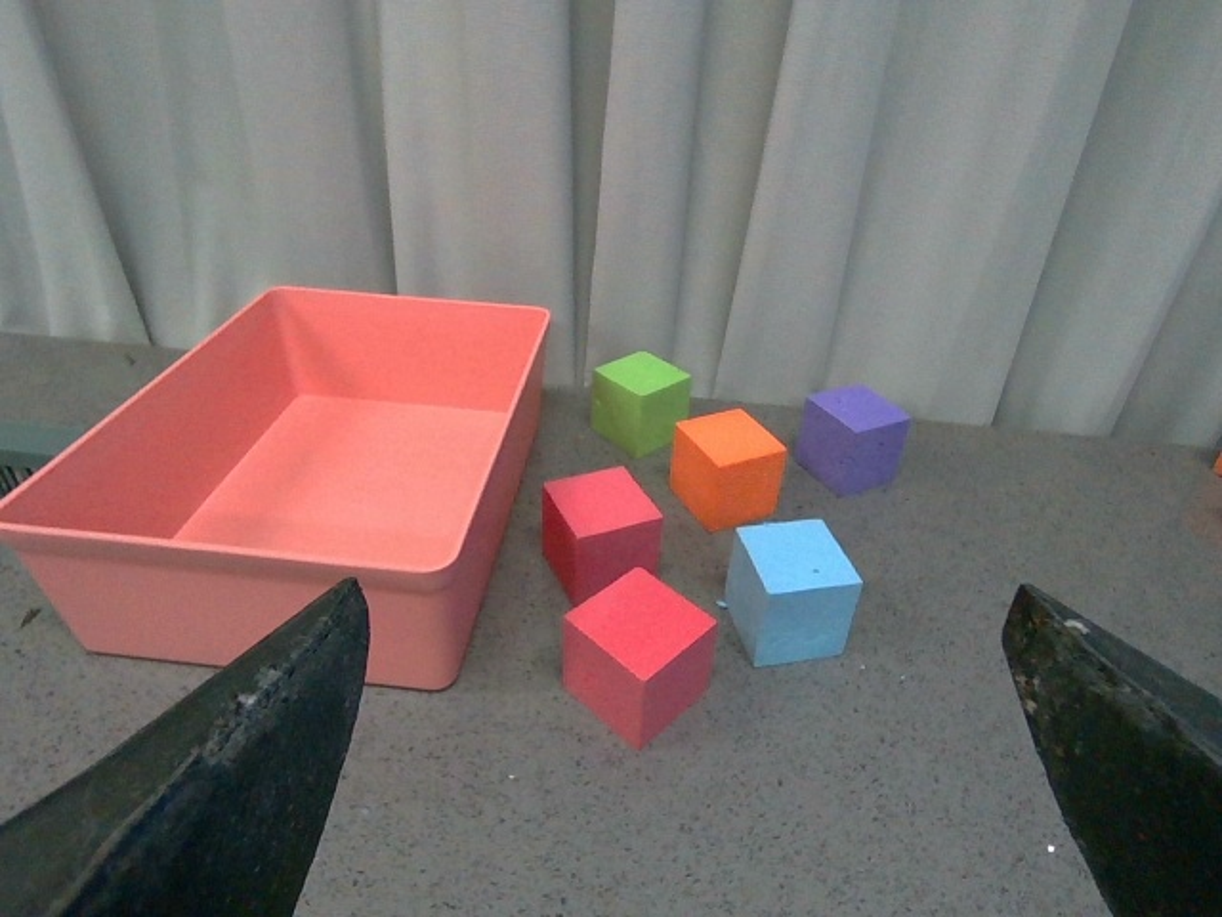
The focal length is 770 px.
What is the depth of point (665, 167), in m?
0.613
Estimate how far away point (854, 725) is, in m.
0.424
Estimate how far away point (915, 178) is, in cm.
60.3
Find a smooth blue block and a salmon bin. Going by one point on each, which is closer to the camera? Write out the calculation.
Smooth blue block: pixel (791, 581), depth ~ 43.2 cm
Salmon bin: pixel (340, 434), depth ~ 64.1 cm
Compare the depths: 43.2 < 64.1
Closer to the camera: smooth blue block
